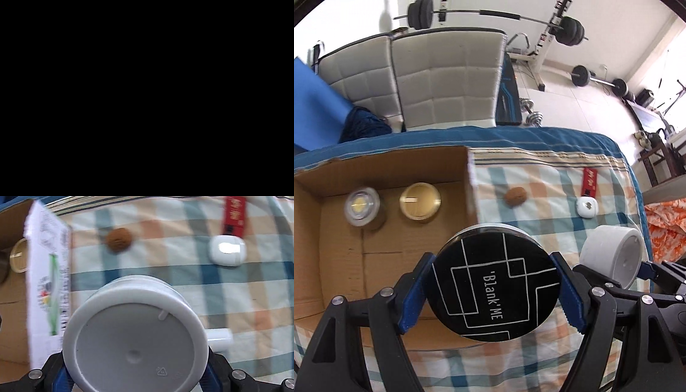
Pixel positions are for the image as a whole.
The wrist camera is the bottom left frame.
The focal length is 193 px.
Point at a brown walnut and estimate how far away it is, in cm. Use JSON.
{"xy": [119, 239], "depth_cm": 27.6}
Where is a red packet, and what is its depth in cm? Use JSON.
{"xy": [235, 211], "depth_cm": 25.1}
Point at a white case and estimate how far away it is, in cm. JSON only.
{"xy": [227, 251], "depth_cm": 24.4}
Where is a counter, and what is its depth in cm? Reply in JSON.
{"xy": [279, 292], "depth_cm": 23.4}
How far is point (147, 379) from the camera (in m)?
0.085
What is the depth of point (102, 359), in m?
0.085
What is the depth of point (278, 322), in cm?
22.9
